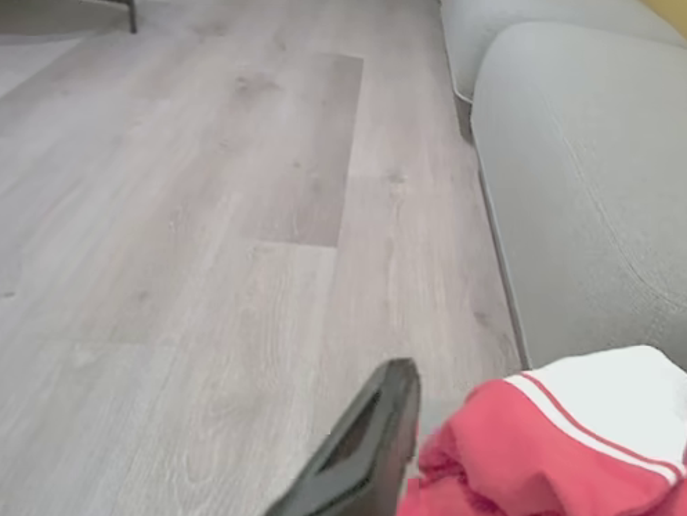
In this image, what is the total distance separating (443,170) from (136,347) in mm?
828

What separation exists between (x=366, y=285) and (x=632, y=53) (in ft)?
2.265

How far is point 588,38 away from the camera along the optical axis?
1339 mm

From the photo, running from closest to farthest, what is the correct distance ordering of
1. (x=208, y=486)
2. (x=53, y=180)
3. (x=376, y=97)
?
(x=208, y=486) → (x=53, y=180) → (x=376, y=97)

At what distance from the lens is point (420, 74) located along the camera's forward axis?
2263mm

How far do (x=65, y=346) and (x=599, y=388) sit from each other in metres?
0.871

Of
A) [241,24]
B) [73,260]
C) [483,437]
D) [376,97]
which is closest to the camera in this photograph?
[483,437]

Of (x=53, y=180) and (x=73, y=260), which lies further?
(x=53, y=180)

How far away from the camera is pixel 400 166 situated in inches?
63.84

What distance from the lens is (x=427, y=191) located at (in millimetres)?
1526

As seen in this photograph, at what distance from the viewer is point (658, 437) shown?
0.270m

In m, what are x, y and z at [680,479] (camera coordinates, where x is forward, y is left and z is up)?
(0.247, -0.128, -0.087)

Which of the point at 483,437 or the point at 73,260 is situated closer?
the point at 483,437

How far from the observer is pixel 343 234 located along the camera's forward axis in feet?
4.393

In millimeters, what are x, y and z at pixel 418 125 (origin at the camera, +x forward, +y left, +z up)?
(1857, -194, 347)

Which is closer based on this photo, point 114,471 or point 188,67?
point 114,471

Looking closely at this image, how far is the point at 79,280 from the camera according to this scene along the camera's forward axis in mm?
1176

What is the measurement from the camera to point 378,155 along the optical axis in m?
1.666

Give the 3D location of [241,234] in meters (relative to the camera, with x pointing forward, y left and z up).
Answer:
(1.316, 0.168, 0.039)

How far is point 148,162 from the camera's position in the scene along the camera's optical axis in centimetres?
154.0

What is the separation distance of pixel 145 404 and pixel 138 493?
0.142 metres

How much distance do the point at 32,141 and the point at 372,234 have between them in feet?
2.308

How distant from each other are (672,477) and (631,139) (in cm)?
71.2
